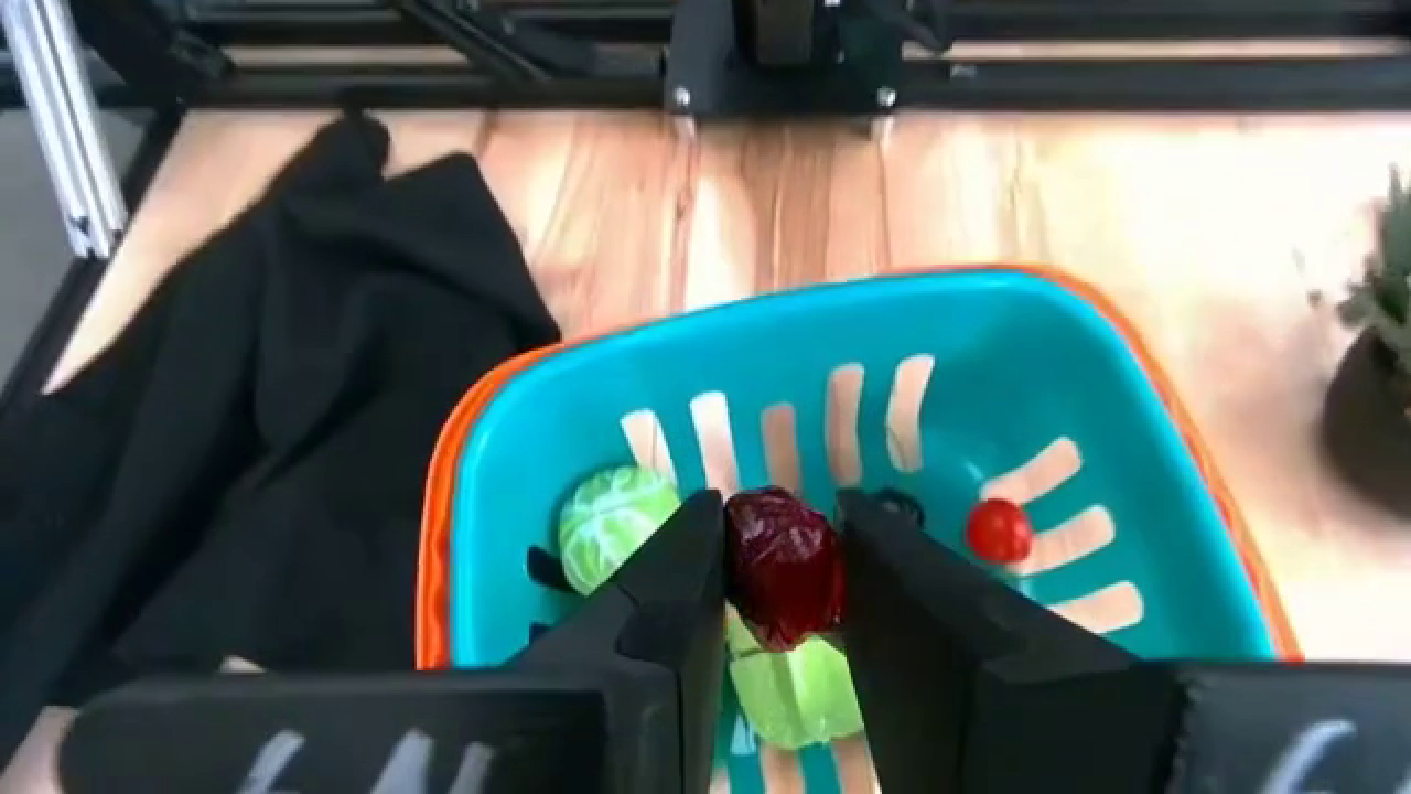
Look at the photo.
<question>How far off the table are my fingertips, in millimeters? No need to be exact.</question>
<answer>About 188 mm</answer>
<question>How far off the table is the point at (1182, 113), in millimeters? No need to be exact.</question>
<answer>About 0 mm</answer>
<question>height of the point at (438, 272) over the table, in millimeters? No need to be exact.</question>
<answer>About 36 mm</answer>
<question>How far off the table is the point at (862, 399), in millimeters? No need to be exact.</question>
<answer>About 36 mm</answer>
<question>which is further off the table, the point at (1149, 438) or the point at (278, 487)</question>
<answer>The point at (1149, 438)</answer>
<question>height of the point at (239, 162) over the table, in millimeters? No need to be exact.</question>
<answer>About 0 mm</answer>
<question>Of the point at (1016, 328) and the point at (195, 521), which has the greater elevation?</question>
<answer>The point at (1016, 328)</answer>
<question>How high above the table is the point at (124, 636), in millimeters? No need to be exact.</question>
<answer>About 26 mm</answer>
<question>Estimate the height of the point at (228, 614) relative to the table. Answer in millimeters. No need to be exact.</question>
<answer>About 17 mm</answer>
